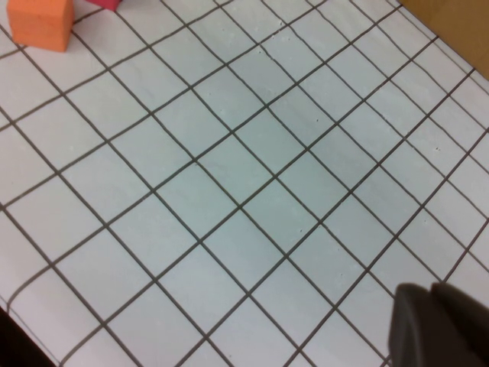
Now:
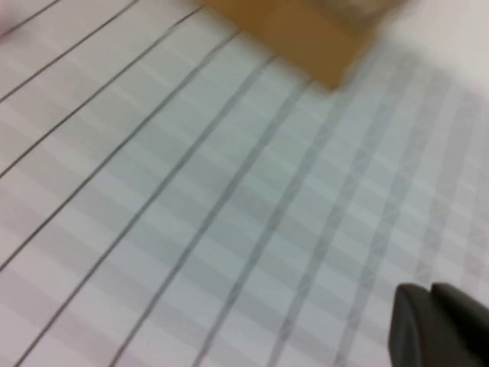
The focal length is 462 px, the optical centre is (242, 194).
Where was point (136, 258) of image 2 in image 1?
[284, 202]
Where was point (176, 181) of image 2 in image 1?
[337, 136]
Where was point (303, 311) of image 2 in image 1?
hidden
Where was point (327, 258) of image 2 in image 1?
[477, 257]
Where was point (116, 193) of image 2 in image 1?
[278, 134]
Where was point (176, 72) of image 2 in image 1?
[362, 22]
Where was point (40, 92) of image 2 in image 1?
[229, 19]
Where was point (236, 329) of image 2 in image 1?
[366, 300]
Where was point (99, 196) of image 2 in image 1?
[262, 133]
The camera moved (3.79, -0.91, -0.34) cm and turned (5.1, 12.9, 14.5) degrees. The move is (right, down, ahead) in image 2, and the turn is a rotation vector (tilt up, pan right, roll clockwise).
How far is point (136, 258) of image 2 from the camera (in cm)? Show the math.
Same point in image 1: (284, 202)
Lens distortion: small
Without the rotation = (284, 202) rotated by (-5.1, -12.9, -14.5) degrees = (186, 245)
Parallax in x = 186 - 136 = 50 px
Pixels from centre = 186 - 242 = -56 px
Depth = (focal length * move right - pixels from centre * move ahead) / parallax = (462 * 3.79 - (-56) * (-0.34)) / 50 = (1750.98 - 19.04) / 50 = 1731.94 / 50 = 34.6 cm
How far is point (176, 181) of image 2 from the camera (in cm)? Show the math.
Same point in image 1: (337, 136)
Lens distortion: small
Without the rotation = (337, 136) rotated by (-5.1, -12.9, -14.5) degrees = (220, 169)
Parallax in x = 220 - 176 = 44 px
Pixels from centre = 220 - 242 = -22 px
Depth = (focal length * move right - pixels from centre * move ahead) / parallax = (462 * 3.79 - (-22) * (-0.34)) / 44 = (1750.98 - 7.48) / 44 = 1743.5 / 44 = 39.6 cm
